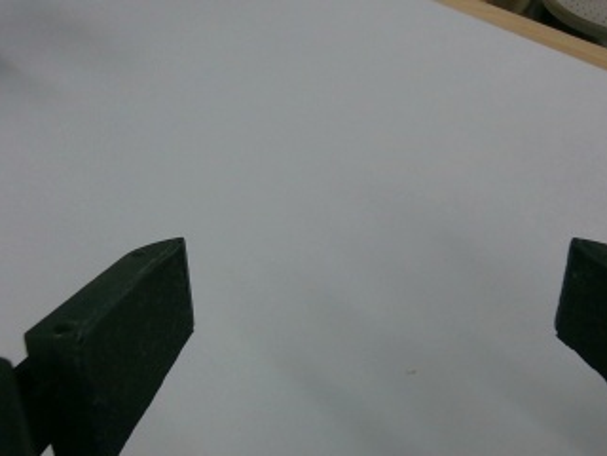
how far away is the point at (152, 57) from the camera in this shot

335 mm

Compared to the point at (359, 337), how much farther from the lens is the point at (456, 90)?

123 mm

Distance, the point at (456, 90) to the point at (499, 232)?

139 mm

